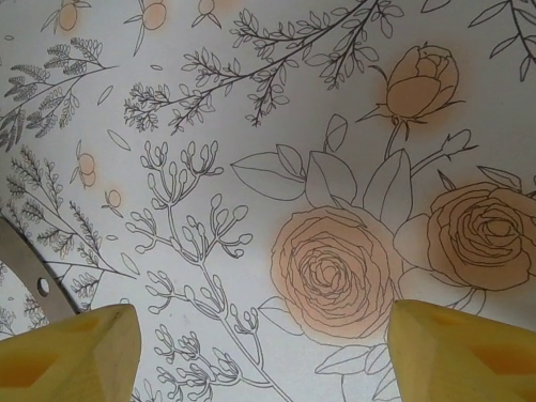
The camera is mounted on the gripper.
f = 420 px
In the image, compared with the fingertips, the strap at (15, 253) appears higher.
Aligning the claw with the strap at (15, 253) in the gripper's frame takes 12 centimetres left and 5 centimetres down.
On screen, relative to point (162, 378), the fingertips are higher.
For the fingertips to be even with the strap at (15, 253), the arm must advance 9 centimetres.
